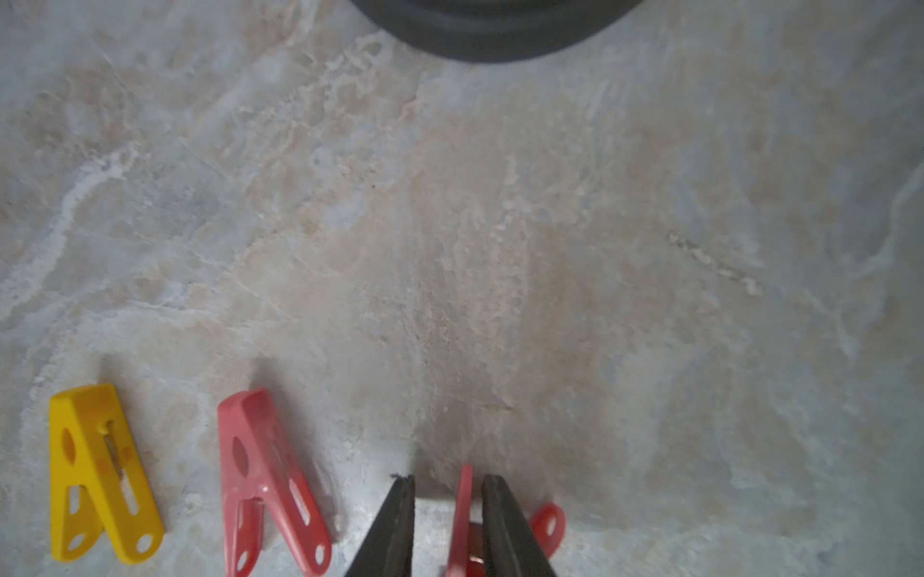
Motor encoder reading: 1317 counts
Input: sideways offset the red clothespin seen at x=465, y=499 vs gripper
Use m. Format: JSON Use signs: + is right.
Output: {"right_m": 0.004}
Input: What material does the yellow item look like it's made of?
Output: It looks like plastic.
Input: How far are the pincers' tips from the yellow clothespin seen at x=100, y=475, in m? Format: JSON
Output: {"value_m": 0.111}
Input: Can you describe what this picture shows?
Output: A stone-patterned surface seen from above, with a yellow clothespin and a pinkish-red one at the lower left, dark gripper fingers by another reddish item at the bottom, and part of a dark rounded object at the top.
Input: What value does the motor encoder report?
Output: The motor encoder reports 1317 counts.
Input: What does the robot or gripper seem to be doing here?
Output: It seems to be picking up or placing small clips on the surface.
